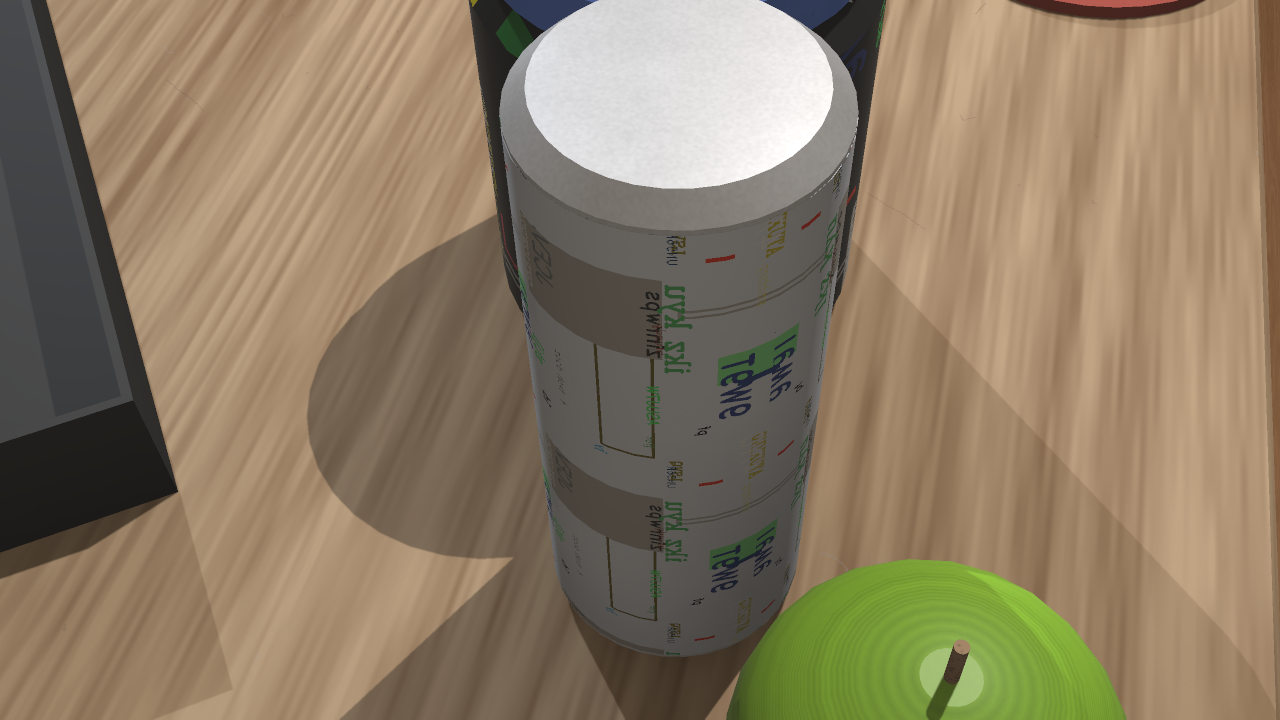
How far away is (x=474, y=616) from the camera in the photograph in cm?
30.3

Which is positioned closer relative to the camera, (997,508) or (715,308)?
(715,308)

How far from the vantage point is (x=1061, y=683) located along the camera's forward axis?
226mm

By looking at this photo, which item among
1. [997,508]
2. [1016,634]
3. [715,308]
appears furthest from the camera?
[997,508]

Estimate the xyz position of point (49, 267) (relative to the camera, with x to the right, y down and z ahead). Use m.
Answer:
(-0.152, -0.024, 0.364)

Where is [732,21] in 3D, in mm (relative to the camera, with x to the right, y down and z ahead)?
(14, -51, 215)

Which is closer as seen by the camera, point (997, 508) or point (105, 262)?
point (997, 508)

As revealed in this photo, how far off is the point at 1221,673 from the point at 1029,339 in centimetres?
9.3

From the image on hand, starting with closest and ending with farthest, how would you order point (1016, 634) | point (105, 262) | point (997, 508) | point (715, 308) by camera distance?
point (715, 308) → point (1016, 634) → point (997, 508) → point (105, 262)

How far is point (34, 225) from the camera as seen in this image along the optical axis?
37.3 centimetres

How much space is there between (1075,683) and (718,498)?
6.6 centimetres

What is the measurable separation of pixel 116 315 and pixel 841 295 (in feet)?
0.57

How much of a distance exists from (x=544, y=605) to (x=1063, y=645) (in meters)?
0.12

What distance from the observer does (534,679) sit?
29.3 centimetres

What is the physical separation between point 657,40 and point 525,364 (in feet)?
0.48

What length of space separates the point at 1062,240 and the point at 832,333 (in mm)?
69

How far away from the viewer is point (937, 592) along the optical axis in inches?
9.27

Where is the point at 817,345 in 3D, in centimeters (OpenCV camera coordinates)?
(2.9, -0.2, 23.3)

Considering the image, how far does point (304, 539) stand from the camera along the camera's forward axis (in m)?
0.32

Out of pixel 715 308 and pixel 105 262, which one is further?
pixel 105 262

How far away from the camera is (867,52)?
0.29 m

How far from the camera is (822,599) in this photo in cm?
24.3

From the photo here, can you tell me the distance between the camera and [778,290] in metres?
0.21
